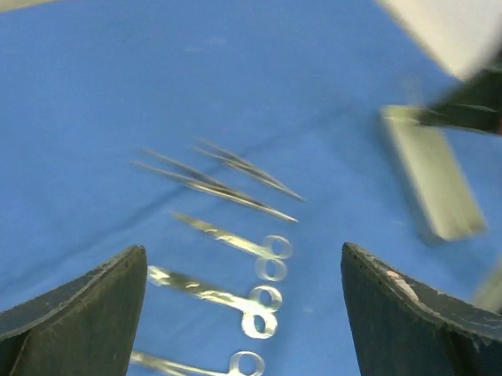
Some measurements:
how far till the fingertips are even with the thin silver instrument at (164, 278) About 10.0 cm.
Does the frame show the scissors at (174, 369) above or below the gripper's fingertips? Below.
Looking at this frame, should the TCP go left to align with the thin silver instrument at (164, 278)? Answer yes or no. Yes.
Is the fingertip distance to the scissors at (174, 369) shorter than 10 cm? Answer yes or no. No.
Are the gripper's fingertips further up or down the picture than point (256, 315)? Up.
